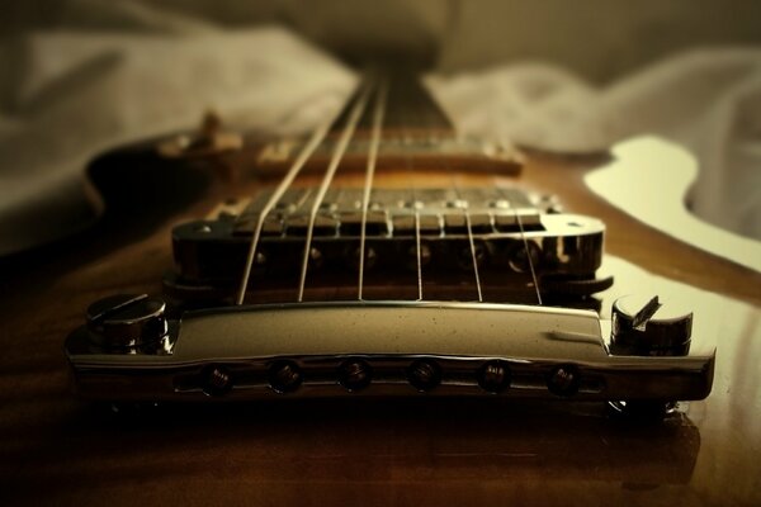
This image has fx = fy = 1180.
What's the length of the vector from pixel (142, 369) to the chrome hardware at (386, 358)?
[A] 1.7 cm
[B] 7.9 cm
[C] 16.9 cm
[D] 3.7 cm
D
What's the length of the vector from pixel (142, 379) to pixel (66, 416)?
1.5 cm
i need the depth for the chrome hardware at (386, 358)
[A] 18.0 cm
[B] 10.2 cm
A
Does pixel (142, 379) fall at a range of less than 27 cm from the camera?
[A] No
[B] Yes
B
